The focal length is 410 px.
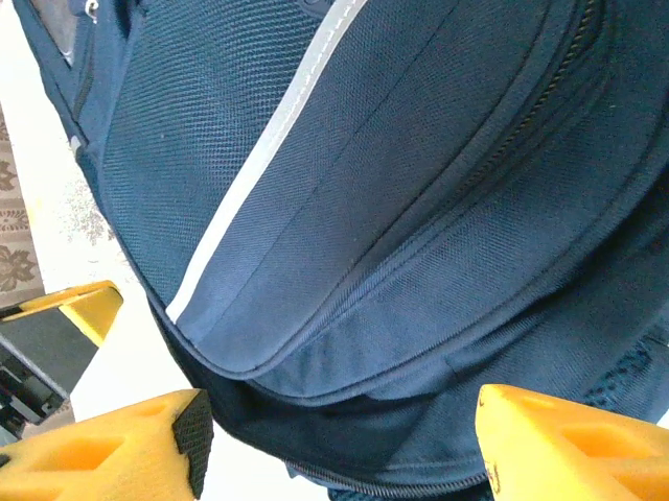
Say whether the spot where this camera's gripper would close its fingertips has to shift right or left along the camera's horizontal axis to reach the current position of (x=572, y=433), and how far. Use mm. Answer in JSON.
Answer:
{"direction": "right", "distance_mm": 40}

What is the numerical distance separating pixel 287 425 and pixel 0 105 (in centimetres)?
65.1

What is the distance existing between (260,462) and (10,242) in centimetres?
54.8

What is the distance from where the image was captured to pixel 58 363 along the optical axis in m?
0.242

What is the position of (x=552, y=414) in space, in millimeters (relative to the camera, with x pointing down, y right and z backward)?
(30, 39, -74)

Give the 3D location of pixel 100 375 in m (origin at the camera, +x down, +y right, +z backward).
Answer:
(0.146, -0.277, -0.473)

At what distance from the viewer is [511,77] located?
0.355ft

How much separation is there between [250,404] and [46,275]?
1.569 ft

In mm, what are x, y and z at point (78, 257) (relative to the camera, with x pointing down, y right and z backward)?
(8, -297, -464)

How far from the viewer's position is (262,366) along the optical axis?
7.30 inches

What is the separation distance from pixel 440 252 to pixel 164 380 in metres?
0.335

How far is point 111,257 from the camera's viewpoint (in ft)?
1.358

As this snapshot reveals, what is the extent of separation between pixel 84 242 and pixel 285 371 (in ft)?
1.215

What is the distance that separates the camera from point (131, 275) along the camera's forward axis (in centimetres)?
39.2

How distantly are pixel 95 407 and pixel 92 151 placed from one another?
362 mm

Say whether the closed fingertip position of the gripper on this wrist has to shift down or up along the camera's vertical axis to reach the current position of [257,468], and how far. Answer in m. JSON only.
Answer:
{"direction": "down", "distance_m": 0.132}

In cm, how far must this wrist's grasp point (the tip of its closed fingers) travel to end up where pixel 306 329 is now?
7.5

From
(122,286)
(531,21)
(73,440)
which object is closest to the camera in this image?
(73,440)

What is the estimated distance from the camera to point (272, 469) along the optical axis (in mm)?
300

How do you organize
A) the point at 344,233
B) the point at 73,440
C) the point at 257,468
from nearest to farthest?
1. the point at 73,440
2. the point at 344,233
3. the point at 257,468

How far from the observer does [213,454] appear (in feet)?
1.133

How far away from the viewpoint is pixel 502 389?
0.085m

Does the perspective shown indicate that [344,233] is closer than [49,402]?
Yes

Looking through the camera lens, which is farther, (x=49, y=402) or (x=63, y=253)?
(x=63, y=253)

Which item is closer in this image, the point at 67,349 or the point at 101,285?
the point at 67,349

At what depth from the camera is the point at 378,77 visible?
0.123 meters

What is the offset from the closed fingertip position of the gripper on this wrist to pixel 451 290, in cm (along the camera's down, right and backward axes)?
(-2.2, 3.7, -4.4)
